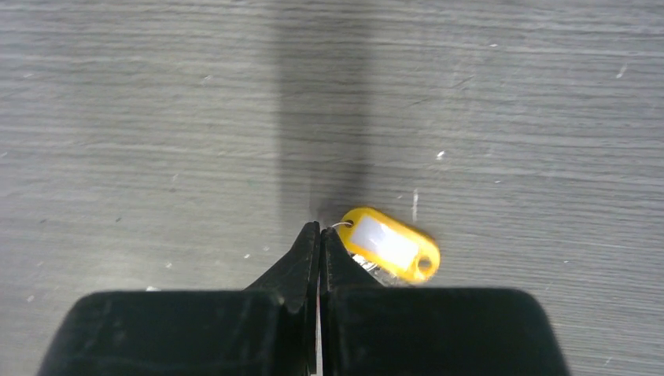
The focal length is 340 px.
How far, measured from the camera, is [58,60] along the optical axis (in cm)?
12.8

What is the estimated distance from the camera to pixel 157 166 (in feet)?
0.484

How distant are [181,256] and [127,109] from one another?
0.252 feet

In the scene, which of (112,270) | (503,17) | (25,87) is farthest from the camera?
(112,270)

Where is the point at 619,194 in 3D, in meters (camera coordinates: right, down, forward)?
(0.115, 0.003, 0.137)

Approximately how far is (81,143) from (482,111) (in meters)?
0.165

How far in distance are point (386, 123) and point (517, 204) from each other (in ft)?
0.216

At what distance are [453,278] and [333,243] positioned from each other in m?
0.080

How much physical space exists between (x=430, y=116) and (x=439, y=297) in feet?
0.339

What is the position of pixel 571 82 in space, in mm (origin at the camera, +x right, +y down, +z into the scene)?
(82, -36, 117)

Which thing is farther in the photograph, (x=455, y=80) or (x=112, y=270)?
(x=112, y=270)

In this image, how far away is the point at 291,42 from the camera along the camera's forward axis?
11.8cm

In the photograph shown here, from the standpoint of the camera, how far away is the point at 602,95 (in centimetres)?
11.9

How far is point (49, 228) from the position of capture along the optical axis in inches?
6.75

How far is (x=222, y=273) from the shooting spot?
177mm

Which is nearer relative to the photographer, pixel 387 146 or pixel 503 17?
pixel 503 17

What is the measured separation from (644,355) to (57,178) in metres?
0.310

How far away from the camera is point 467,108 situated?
125mm

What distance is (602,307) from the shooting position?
0.167m

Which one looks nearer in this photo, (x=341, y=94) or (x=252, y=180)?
(x=341, y=94)

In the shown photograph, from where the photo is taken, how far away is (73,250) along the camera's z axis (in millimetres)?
178

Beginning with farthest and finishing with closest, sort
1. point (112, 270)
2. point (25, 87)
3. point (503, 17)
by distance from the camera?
1. point (112, 270)
2. point (25, 87)
3. point (503, 17)

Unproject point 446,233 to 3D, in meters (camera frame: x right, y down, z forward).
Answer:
(0.051, 0.020, 0.152)
